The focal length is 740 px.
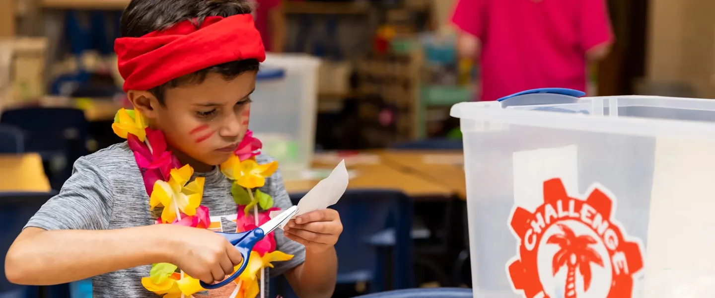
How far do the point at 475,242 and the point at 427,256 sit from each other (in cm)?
163

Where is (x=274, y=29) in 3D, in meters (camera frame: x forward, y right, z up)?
(6.42, -0.72, 1.04)

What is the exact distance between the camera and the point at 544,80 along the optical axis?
2508 mm

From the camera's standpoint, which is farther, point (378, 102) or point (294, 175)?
point (378, 102)

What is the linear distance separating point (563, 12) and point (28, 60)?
3299 mm

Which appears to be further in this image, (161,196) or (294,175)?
(294,175)

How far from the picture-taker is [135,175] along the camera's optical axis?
39.4 inches

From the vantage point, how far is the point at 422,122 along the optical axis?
5.14m

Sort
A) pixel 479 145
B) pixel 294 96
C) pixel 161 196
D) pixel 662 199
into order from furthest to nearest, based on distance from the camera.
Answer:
1. pixel 294 96
2. pixel 161 196
3. pixel 479 145
4. pixel 662 199

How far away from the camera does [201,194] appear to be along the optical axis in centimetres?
104

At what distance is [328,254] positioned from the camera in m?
1.11

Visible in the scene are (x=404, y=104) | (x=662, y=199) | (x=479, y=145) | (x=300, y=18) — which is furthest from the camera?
(x=300, y=18)

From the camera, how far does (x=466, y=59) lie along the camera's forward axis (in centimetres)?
475

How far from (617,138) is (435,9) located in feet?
17.7

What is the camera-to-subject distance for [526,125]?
727mm

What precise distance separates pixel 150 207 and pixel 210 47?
0.24 m

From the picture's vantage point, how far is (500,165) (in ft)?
2.49

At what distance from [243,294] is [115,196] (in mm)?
221

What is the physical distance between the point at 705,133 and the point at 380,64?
5.57 meters

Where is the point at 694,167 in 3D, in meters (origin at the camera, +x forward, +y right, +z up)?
(0.62, 0.28, -0.02)

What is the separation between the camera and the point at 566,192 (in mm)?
694

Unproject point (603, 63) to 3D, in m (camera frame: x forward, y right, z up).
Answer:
(6.25, 2.07, 0.72)

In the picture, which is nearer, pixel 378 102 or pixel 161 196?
pixel 161 196
